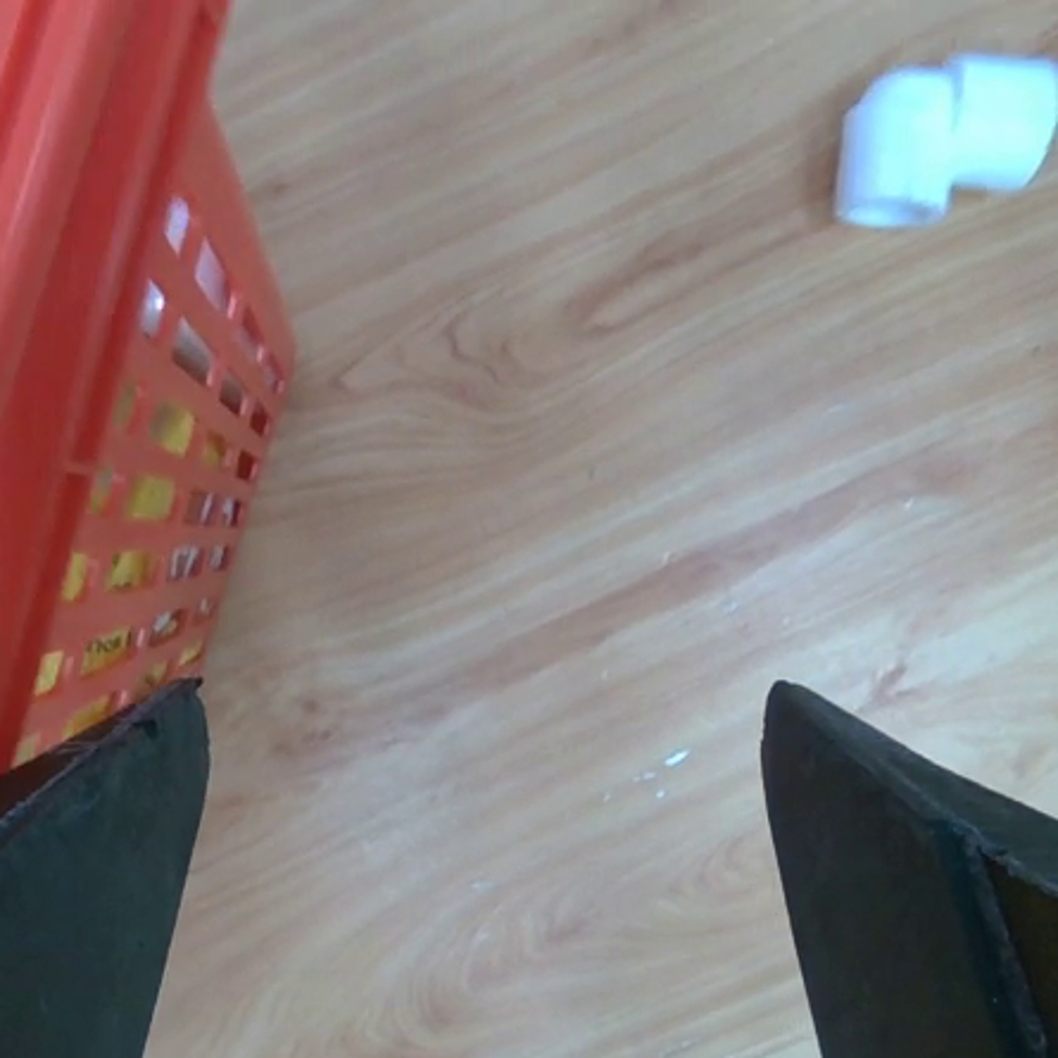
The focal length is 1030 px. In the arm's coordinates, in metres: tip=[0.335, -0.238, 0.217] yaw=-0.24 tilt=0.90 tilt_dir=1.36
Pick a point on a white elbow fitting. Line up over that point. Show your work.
White elbow fitting: at (952, 124)
Spot straight below the gripper: (503, 635)
Offset right in the picture ≈ 0.133 m
Offset up in the picture ≈ 0.156 m
Picture right, in the arm's axes = (cos(yaw), sin(yaw)) = (cos(-0.24), sin(-0.24)) = (0.971, -0.238)
Picture up, in the arm's axes = (-sin(yaw), cos(yaw)) = (0.238, 0.971)
Move = offset right × picture right + offset up × picture up = 0.133 × (0.971, -0.238) + 0.156 × (0.238, 0.971) = (0.166, 0.120) m
Goal = tip + move = (0.335, -0.238) + (0.166, 0.120) = (0.501, -0.118) m
Length of the move = √(0.166² + 0.120²) = 0.205 m
Already lined up (within 0.02 m)? 0.205 ≥ 0.02, so no
